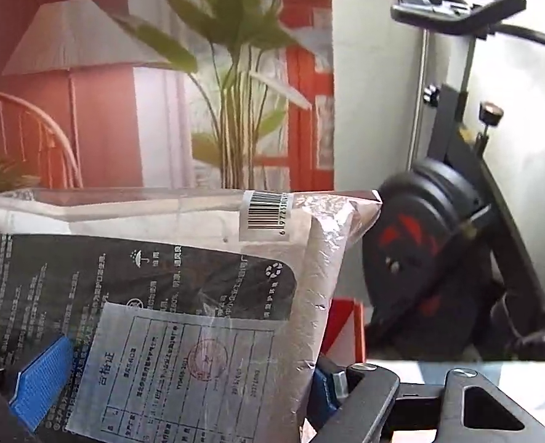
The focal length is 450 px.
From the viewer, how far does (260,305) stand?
124 millimetres

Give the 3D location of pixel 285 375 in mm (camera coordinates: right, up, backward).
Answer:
(4, -38, -112)

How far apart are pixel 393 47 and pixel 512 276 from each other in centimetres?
75.5

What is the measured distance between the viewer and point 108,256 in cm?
14.6

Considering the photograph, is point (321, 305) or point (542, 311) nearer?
point (321, 305)

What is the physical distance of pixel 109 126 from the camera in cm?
74.5

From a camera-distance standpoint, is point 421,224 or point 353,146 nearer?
point 421,224

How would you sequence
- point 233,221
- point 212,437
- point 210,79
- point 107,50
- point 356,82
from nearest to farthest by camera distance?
point 212,437, point 233,221, point 107,50, point 210,79, point 356,82

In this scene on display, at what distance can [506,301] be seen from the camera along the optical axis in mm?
636

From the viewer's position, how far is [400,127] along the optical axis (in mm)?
1347

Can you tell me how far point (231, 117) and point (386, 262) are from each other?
1.990 ft

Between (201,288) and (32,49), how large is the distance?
0.706 m

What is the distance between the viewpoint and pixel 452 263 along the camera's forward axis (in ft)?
3.104

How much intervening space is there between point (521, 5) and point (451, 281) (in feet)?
2.063

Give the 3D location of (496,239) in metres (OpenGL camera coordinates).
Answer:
(0.459, -0.032, -0.857)

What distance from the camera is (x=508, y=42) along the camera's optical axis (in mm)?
1009

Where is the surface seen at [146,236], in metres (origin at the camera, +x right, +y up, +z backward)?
(-0.040, -0.005, -0.144)

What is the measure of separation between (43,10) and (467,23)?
2.189 feet

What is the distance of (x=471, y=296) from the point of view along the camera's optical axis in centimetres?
93.4

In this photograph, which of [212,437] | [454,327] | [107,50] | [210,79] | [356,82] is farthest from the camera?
[356,82]

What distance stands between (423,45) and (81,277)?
53.75 inches

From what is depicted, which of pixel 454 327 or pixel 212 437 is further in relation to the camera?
pixel 454 327

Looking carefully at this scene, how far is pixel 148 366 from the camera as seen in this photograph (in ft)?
0.397
